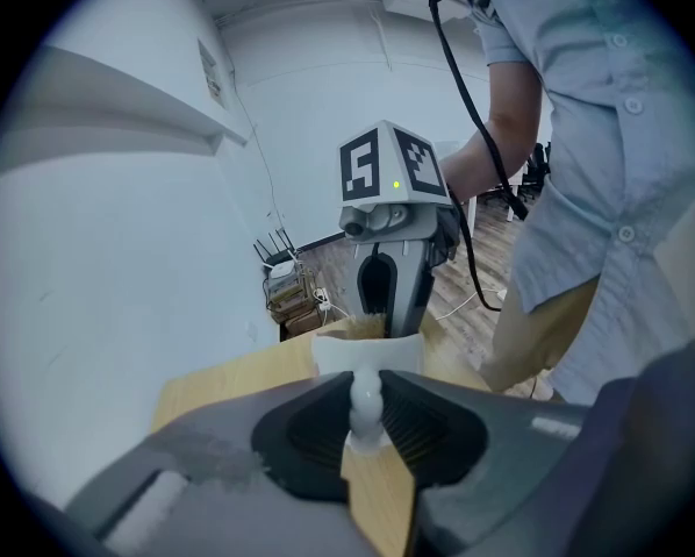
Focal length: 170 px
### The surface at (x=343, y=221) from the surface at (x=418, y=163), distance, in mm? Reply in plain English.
Roughly 79 mm in a straight line.

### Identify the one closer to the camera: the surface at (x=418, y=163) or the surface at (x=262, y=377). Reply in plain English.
Pretty sure it's the surface at (x=418, y=163).

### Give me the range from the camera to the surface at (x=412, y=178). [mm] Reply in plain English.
About 105 mm from the camera.

